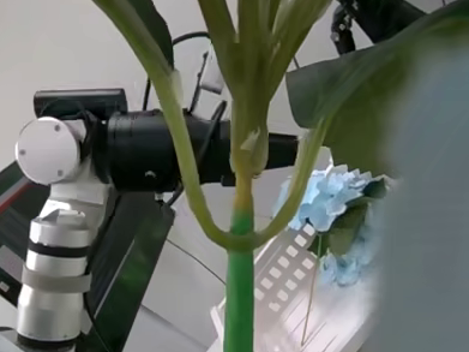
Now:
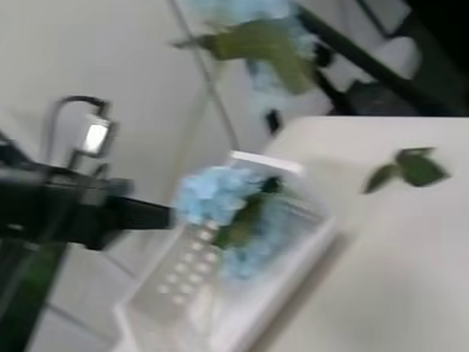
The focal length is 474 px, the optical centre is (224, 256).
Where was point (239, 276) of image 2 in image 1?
[338, 284]
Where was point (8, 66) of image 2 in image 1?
[111, 79]
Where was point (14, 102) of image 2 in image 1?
hidden
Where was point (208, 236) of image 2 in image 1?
[304, 241]
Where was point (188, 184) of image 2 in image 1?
[287, 188]
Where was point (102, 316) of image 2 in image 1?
[192, 319]
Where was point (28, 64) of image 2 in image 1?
[128, 76]
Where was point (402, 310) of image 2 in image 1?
out of view
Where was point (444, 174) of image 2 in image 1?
out of view
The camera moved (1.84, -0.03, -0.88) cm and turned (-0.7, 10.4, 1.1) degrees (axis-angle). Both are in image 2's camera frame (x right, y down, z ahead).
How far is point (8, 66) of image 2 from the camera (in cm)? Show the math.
Match in image 1: (111, 79)
Lens distortion: small
With the camera's turn undone = (111, 79) rotated by (0.7, -10.4, -1.1) degrees = (10, 64)
Shift in x = 10 - 8 = 2 px, too small to triangulate
Depth: about 195.9 cm
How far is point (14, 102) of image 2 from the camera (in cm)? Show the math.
Match in image 1: hidden, so can't triangulate
Depth: about 200.8 cm
